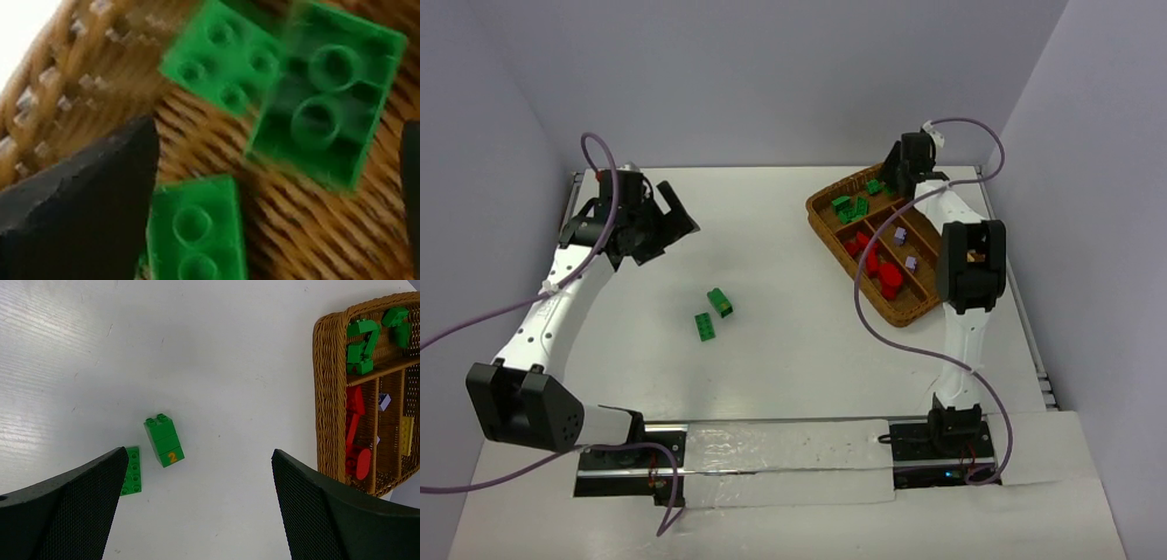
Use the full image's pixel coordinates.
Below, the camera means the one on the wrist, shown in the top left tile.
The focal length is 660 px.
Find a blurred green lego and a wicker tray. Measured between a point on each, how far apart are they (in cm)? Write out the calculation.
Blurred green lego: at (328, 94), depth: about 19.1 cm
Wicker tray: at (87, 59), depth: about 20.1 cm
Difference across the image: about 7.4 cm
Depth difference = 20.1 - 19.1 = 1.0 cm
Distance = sqrt(difference across the image^2 + depth difference^2) = sqrt(7.4^2 + 1.0^2) = 7.5 cm
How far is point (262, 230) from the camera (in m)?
0.232
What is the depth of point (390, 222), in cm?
21.6
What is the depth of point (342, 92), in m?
0.191
